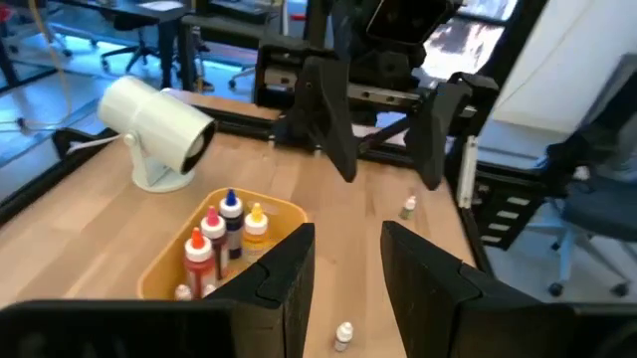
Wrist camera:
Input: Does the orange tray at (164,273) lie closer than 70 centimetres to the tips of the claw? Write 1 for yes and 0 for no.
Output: 1
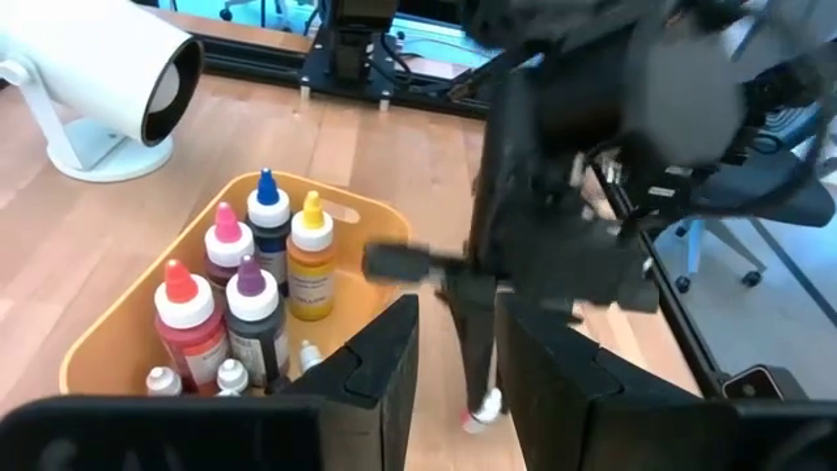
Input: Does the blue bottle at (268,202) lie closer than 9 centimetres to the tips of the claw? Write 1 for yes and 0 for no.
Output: 0
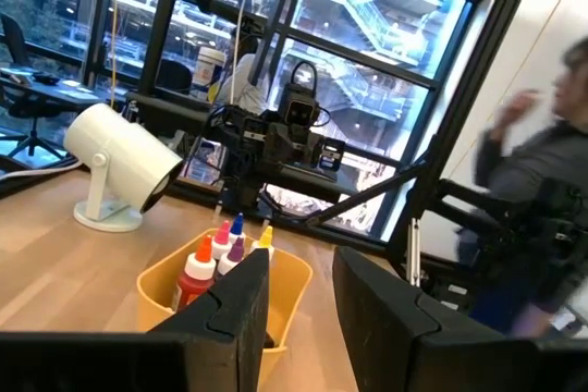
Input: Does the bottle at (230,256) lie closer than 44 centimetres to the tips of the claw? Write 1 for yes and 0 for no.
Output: 1
